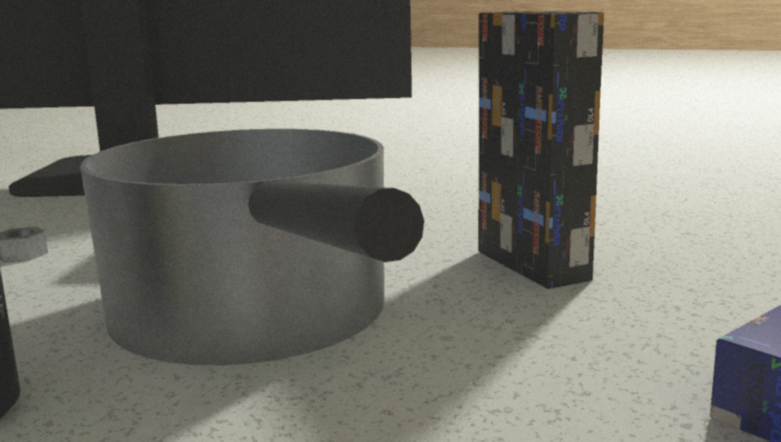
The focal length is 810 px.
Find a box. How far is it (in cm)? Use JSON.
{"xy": [540, 142], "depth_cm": 49.0}
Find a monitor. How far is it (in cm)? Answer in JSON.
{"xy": [191, 61], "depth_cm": 83.1}
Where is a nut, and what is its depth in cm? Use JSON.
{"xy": [22, 244], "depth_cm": 58.7}
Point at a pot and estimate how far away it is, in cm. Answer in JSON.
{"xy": [221, 252], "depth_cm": 39.5}
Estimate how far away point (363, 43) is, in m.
0.826
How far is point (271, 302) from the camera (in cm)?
40.8
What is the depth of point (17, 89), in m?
0.839
